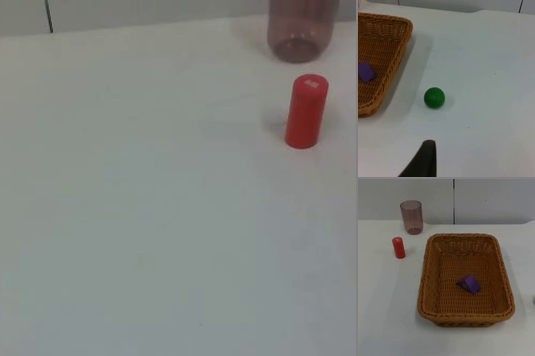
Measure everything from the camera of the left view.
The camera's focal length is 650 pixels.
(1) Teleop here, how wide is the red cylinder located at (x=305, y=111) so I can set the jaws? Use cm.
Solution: 2.9
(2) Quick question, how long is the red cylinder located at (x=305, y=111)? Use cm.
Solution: 6.7
